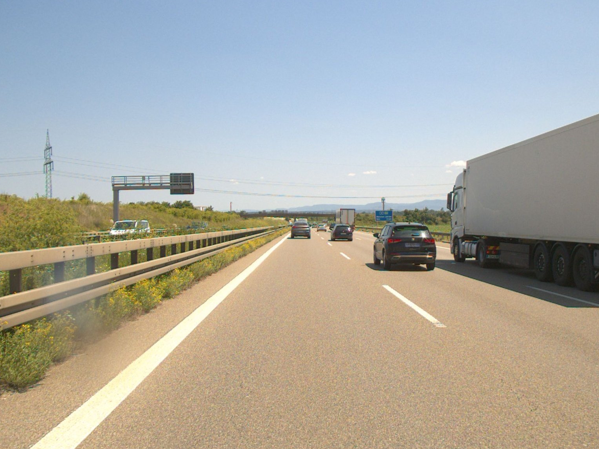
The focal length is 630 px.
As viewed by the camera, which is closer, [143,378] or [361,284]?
[143,378]

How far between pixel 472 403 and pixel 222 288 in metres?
10.4

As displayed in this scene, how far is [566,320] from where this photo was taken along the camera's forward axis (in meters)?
10.5

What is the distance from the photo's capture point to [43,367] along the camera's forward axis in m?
5.98

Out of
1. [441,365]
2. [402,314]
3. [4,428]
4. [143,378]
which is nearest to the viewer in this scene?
[4,428]

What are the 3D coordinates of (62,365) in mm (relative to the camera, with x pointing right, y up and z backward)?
(-2547, -1443, -6873)

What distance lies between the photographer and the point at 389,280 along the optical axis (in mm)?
18067

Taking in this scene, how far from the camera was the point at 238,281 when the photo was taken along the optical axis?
17481mm

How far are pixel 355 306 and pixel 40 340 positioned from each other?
7.05 m

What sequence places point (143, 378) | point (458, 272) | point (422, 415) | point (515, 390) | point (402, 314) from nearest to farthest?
point (422, 415)
point (515, 390)
point (143, 378)
point (402, 314)
point (458, 272)

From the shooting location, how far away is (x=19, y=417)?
202 inches

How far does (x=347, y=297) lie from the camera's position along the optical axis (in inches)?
546

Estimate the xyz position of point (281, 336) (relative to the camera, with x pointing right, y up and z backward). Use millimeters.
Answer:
(-251, -1512, -8978)

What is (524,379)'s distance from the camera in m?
6.47

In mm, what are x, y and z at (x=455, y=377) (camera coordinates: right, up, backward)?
(1616, -1507, -6517)

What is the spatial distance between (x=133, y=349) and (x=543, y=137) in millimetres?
13856

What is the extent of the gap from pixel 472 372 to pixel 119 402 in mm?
3646

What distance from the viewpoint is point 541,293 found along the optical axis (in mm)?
14969

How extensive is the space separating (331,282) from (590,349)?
954 cm

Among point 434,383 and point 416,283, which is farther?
point 416,283

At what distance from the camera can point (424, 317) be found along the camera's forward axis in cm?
1079

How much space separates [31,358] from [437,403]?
3783mm

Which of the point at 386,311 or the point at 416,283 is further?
the point at 416,283
